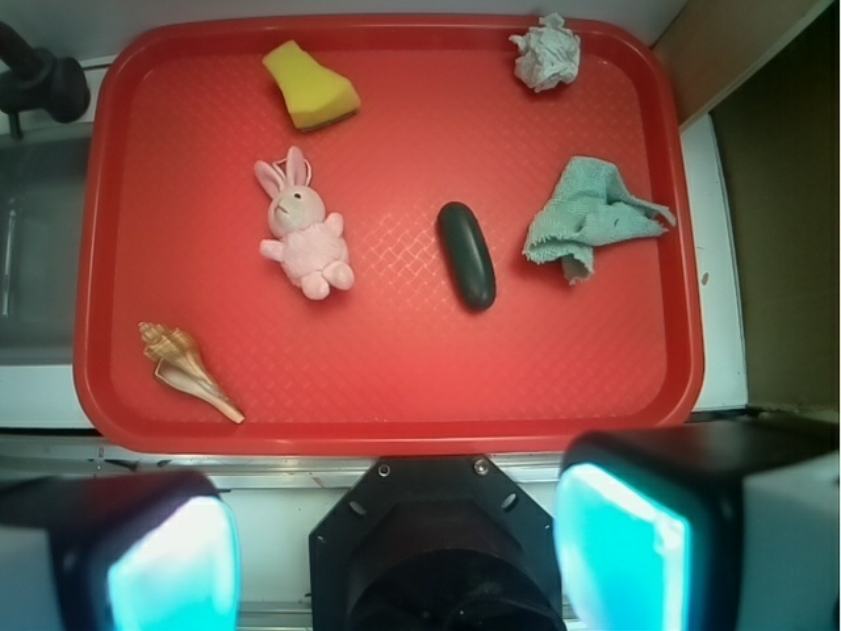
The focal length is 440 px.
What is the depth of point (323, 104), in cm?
27.1
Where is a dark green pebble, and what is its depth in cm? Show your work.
Position in the image: (467, 254)
Opposite edges: (452, 201), (483, 309)
Size in the image = sqrt((483 - 452)^2 + (309 - 201)^2) = 112 px
True size ≈ 7.0 cm
Distance from the camera = focal length * true size / size in the image = 440 * 7.0 / 112 = 27.5 cm
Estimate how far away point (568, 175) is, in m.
0.28
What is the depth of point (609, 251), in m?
0.28
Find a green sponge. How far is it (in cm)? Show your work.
Position in the image: (309, 87)
Opposite edges: (291, 41), (332, 122)
Size in the image = sqrt((332 - 291)^2 + (122 - 41)^2) = 91 px
True size ≈ 5.8 cm
Distance from the camera = focal length * true size / size in the image = 440 * 5.8 / 91 = 28.0 cm
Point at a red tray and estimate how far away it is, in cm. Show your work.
Position in the image: (394, 426)
Opposite edges: (83, 236), (691, 236)
Size in the image = 691 - 83 = 608 px
True size ≈ 39.2 cm
Distance from the camera = focal length * true size / size in the image = 440 * 39.2 / 608 = 28.4 cm
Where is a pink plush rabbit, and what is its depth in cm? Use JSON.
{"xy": [304, 226], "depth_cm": 25.2}
